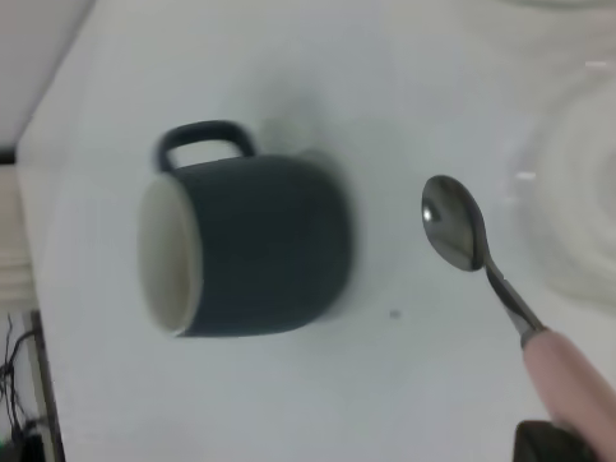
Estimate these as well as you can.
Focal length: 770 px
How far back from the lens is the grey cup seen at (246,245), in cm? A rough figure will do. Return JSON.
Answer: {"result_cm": 35}
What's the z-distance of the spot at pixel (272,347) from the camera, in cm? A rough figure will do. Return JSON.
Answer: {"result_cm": 47}
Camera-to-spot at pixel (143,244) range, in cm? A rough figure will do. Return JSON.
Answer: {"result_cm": 40}
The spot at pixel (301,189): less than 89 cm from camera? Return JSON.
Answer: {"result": true}
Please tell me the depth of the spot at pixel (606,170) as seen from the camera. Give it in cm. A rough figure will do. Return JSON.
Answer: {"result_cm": 27}
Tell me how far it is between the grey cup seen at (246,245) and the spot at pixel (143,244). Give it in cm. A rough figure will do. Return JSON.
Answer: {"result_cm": 7}
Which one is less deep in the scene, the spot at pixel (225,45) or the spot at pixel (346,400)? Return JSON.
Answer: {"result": "spot at pixel (346,400)"}
